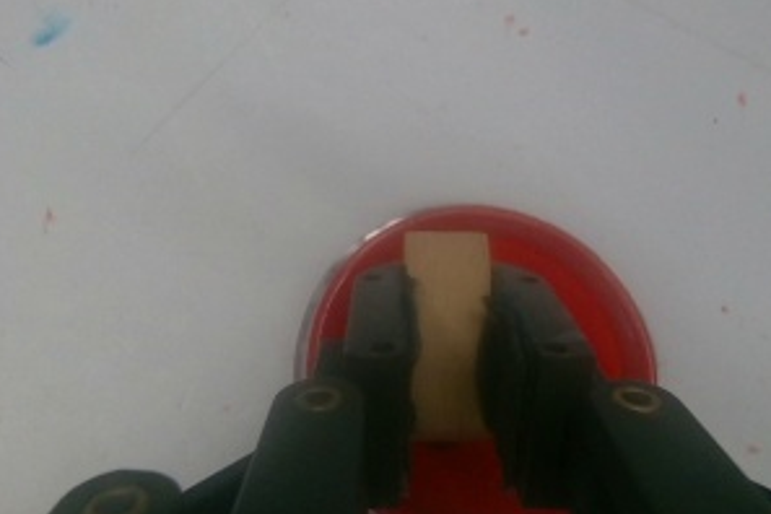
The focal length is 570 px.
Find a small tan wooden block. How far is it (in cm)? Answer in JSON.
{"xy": [447, 258], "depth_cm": 10.0}
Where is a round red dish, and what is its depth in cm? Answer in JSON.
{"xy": [458, 512], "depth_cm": 10.9}
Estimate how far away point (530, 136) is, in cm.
16.3
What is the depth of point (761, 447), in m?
0.136
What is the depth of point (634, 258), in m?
0.152
